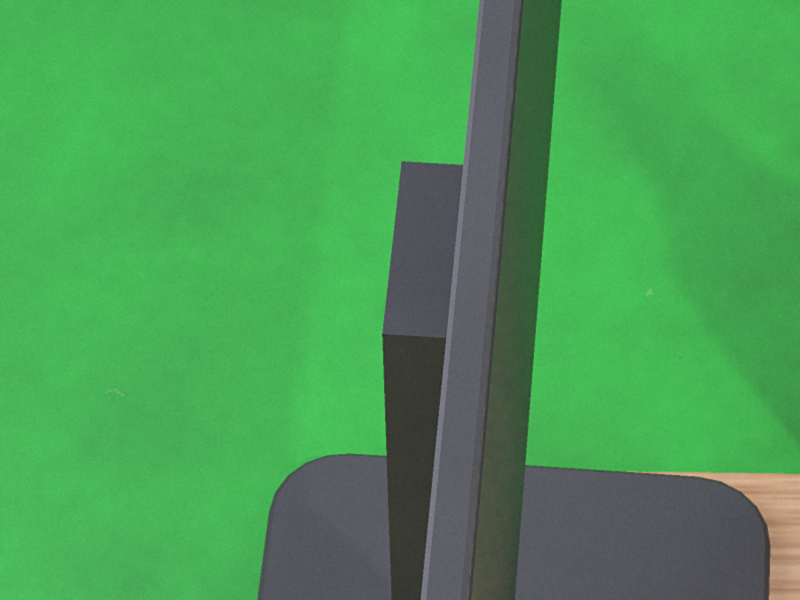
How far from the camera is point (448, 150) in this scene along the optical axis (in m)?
1.203

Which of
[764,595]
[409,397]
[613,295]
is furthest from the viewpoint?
[613,295]

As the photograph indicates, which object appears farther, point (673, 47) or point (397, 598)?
point (673, 47)

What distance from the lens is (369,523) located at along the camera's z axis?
109.6 cm

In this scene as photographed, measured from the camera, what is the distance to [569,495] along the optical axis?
1101 mm

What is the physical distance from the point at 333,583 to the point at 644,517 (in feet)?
0.354

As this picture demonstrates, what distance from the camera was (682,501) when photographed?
1099 mm

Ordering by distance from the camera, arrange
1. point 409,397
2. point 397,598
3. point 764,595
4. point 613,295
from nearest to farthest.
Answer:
1. point 409,397
2. point 397,598
3. point 764,595
4. point 613,295

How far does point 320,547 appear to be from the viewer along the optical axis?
1091 millimetres

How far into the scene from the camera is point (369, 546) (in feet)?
3.578

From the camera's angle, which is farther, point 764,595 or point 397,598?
point 764,595

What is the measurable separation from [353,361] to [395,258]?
0.325 m

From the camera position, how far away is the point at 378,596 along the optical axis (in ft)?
3.541

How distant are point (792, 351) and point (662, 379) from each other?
0.157 feet

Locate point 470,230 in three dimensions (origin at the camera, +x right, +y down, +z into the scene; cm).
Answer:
(1.3, -1.3, 61.2)

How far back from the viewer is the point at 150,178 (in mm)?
1197

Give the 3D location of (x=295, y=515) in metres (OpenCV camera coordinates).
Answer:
(-0.035, 0.073, 1.098)

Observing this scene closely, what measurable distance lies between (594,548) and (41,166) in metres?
0.264

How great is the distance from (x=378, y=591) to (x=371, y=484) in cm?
4.2

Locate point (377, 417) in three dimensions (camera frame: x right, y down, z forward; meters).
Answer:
(-0.008, 0.041, 1.135)

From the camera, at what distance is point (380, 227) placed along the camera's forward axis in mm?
1183

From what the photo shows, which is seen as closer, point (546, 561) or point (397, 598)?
point (397, 598)

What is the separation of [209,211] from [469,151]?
57.1cm
